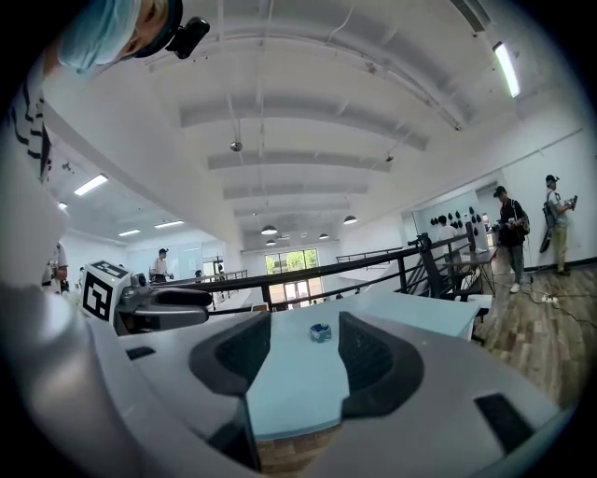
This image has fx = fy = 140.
Q1. closest to cam between the point at [338, 215] and the point at [276, 208]?
A1. The point at [276, 208].

Q2. How far into the scene is the point at [272, 122], counting from the camera, in centimeters?
A2. 227 cm.

Q3. How far from the camera would you say the point at [215, 171] is, in centimeters?
A3. 324 cm.

Q4. What is the distance between the camera and the point at [197, 143], in centimeters?
A4. 222 cm.

Q5. What's the depth of the point at [182, 274] in this frame, in centimeters?
A5. 425 cm.

Q6. Looking at this photo, what's the depth of the point at [341, 184], in centimeters?
A6. 503 cm.

Q7. Measure the point at [272, 122] to the point at [215, 171], straight line. Answer in centimeters.
A7. 204 cm.

